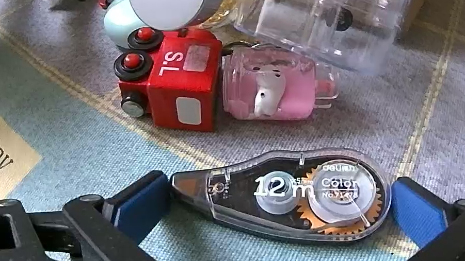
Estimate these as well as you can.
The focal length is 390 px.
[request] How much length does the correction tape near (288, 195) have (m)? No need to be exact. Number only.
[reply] 0.08
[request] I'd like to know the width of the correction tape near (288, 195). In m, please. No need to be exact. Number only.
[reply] 0.03
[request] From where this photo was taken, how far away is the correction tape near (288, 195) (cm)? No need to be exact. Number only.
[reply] 13
